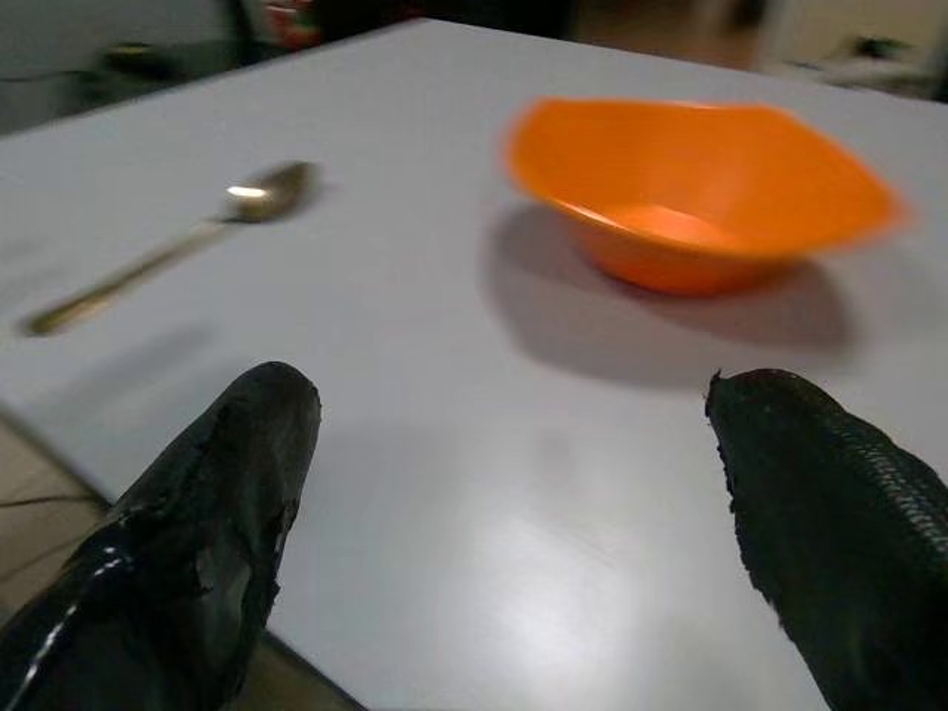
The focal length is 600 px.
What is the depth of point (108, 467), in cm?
24.1
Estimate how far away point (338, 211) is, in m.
0.396
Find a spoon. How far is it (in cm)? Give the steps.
Pixel: (271, 196)
Edge pixels: (23, 323), (312, 173)
Apparent span = √((312 − 23)² + (323 − 173)²) = 326 px
Physical span ≈ 19.4 cm
Distance = focal length × physical span ÷ apparent span = 600 × 19.4 ÷ 326 = 35.7 cm
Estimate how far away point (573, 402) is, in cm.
26.3
